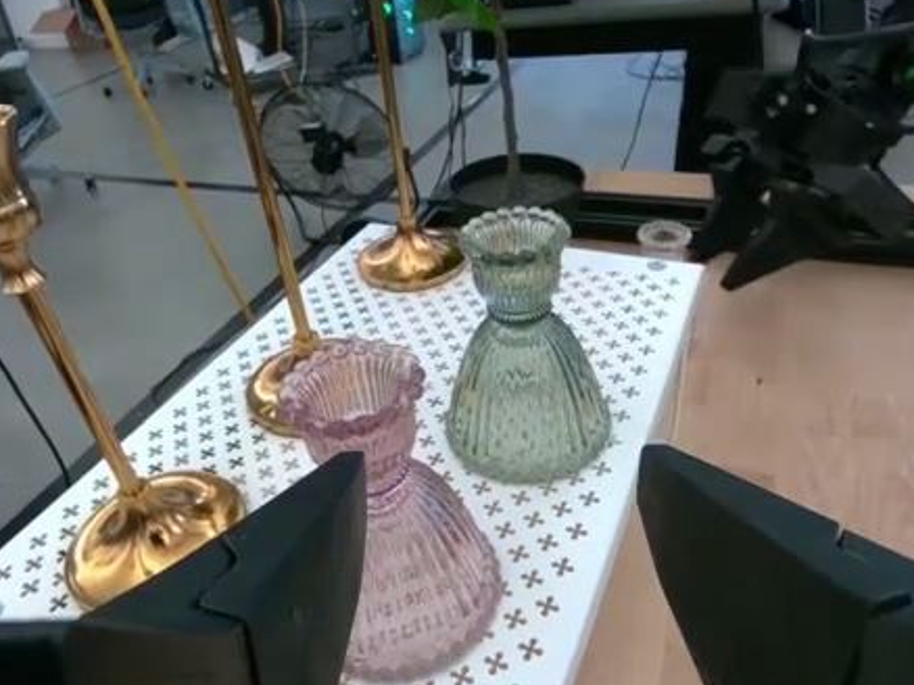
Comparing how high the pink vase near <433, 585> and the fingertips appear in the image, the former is lower.
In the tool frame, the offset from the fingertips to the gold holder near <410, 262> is 26mm to the left, 28mm down and 287mm forward.
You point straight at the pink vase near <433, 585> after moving 11mm to the left and 76mm down.
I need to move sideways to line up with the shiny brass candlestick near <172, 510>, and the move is 107mm to the left.
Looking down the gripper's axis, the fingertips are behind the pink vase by 66mm.
